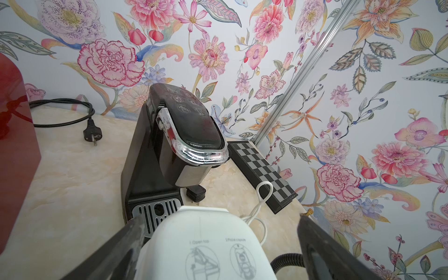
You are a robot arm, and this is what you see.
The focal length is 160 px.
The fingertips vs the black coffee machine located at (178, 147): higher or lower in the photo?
The fingertips are lower in the photo.
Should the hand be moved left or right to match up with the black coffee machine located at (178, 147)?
For the black coffee machine located at (178, 147), it's left.
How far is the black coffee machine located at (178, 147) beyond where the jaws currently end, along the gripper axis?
About 10.7 centimetres.
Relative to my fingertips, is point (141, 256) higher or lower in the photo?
In the photo, point (141, 256) appears lower than the fingertips.
